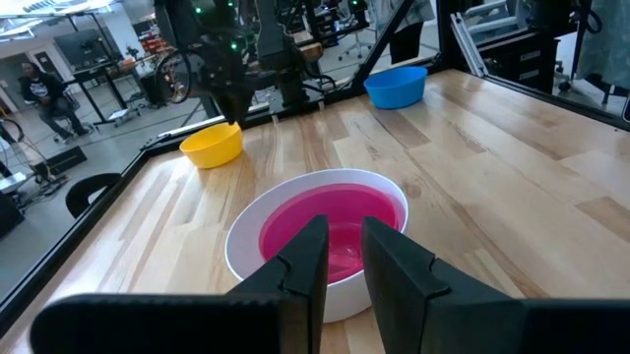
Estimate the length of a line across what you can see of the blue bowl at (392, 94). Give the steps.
Actual size ≈ 10.1 cm
Edge pixels: (369, 96), (424, 80)
Size in pixels = √((424 - 369)² + (96 - 80)²) = 57 px
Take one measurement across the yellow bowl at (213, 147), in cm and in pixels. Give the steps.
Actual size ≈ 10.3 cm
Edge pixels: (189, 159), (241, 133)
Size in pixels = √((241 - 189)² + (159 - 133)²) = 58 px
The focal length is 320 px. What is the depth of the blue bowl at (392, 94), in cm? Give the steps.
Distance from the camera = focal length × actual size / size in pixels = 320 × 10.1 / 57 = 56.7 cm
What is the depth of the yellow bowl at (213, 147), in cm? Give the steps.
Distance from the camera = focal length × actual size / size in pixels = 320 × 10.3 / 58 = 56.8 cm
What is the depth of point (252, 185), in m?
0.479
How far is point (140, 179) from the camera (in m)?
0.630
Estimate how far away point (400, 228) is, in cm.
23.9
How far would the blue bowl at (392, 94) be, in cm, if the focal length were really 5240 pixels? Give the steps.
Distance from the camera = focal length × actual size / size in pixels = 5240 × 10.1 / 57 = 928.5 cm
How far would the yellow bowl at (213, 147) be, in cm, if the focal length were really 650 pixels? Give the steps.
Distance from the camera = focal length × actual size / size in pixels = 650 × 10.3 / 58 = 115.4 cm
